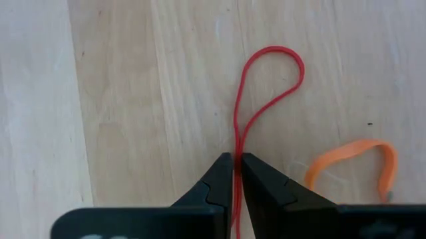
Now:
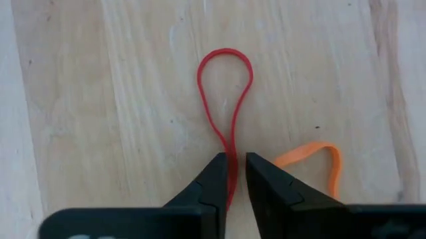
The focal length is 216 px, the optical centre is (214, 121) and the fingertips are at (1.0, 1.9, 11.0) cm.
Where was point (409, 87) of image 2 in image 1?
out of view
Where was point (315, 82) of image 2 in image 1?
[370, 77]
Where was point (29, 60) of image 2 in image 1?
[82, 52]
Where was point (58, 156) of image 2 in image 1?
[106, 144]
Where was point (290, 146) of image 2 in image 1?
[338, 142]
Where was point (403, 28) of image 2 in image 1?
out of view
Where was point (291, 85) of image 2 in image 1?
[342, 79]
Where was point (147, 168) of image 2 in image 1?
[190, 159]
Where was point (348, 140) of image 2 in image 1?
[404, 139]
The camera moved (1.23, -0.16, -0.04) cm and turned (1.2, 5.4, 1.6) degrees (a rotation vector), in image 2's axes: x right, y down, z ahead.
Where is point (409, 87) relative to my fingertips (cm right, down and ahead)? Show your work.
In image 1: out of view, so can't triangulate
Estimated depth ≈ 10.9 cm
Right of the camera ≈ 10.0 cm
Down from the camera ≈ -1.8 cm
Offset = (right, down, depth) − fingertips = (10.0, -1.8, 10.9) − (1.0, 1.9, 11.0) = (9.0, -3.7, -0.1) cm
Between the fingers? no
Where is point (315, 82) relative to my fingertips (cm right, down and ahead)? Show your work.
In image 1: (370, 77)
Lens distortion: small
Corrected for the turn = (370, 77) rotated by (-1.2, -5.4, -1.6) degrees = (339, 80)
Shift in x = 339 − 315 = 24 px
Pixels from centre = 339 − 214 = 125 px
Depth = (focal length × move right − pixels from centre × move ahead) / shift = (216 × 1.23 − 125 × (-0.04)) / 24 = (265.68 − (-5)) / 24 = 270.68 / 24 = 11.3 cm
Right of the camera = (x − centre x) × depth / focal length = (315 − 214) × 11.3 / 216 = 5.3 cm
Down from the camera = (y − centre y) × depth / focal length = (82 − 121) × 11.3 / 216 = -2.0 cm
Offset = (right, down, depth) − fingertips = (5.3, -2.0, 11.3) − (1.0, 1.9, 11.0) = (4.3, -3.9, 0.3) cm
Between the fingers? no
